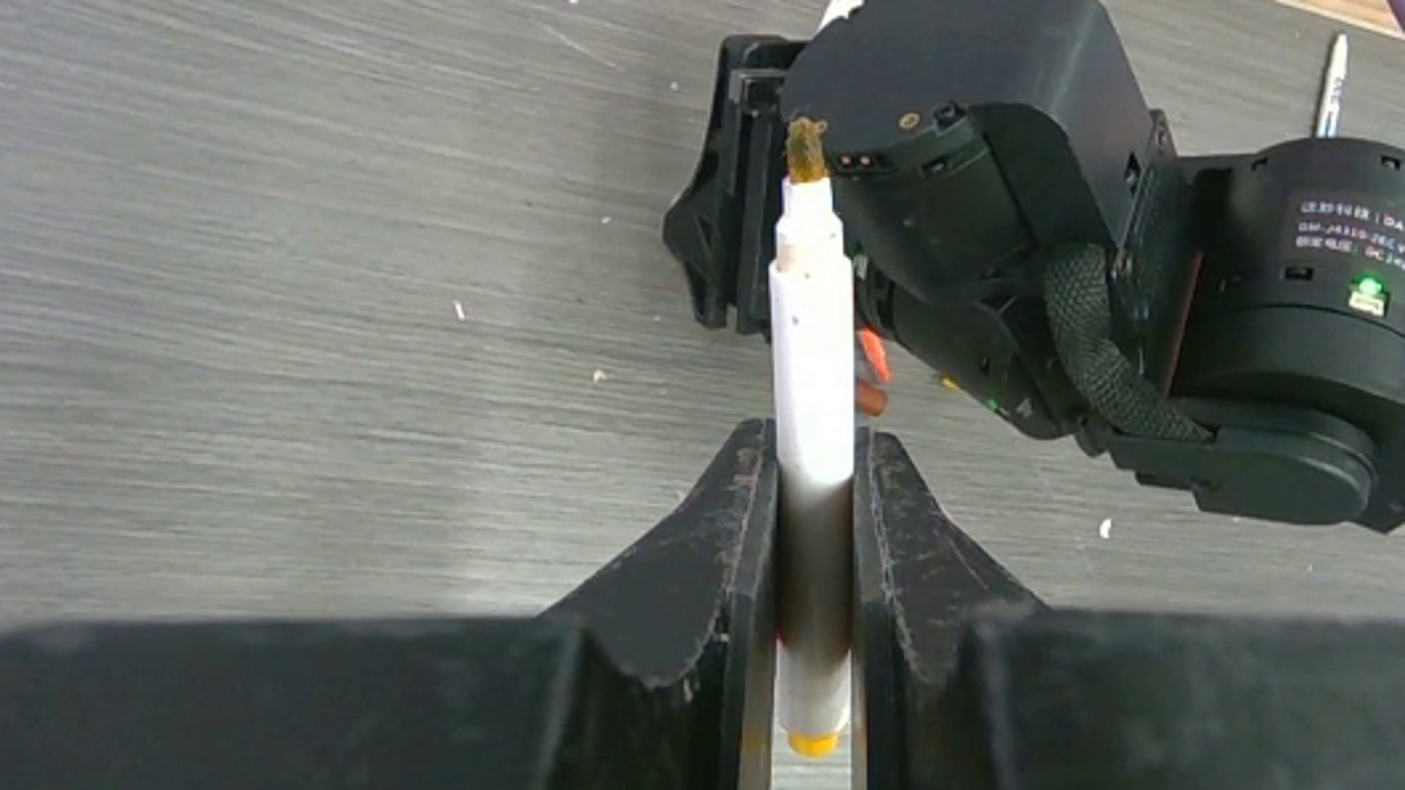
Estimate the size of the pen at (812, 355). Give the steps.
Real span: about 7.8 cm
Endpoints: (809, 123), (818, 756)
Span in pixels = sqrt((818 - 809)^2 + (756 - 123)^2) = 633 px
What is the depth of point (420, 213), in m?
0.392
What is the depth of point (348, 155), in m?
0.387
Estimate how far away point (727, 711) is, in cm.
8.3
